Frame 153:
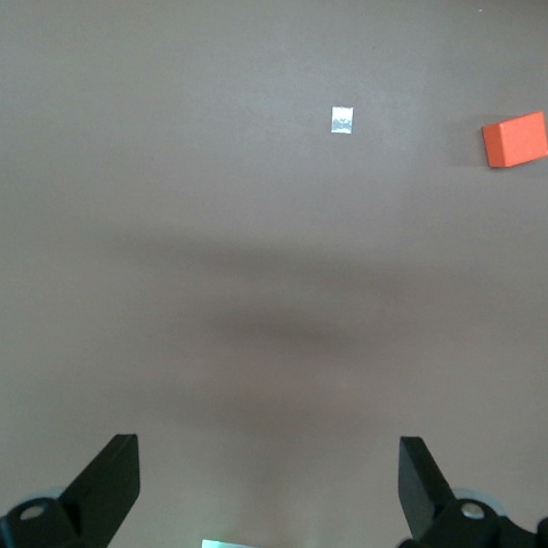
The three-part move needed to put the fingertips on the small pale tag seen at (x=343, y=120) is 0.06 m right, 0.22 m up and 0.38 m forward.
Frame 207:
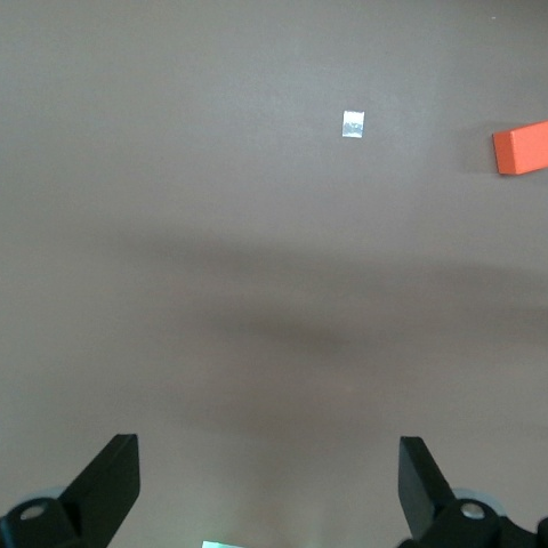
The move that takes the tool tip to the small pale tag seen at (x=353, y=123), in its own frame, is 0.08 m right, 0.21 m up and 0.38 m forward.
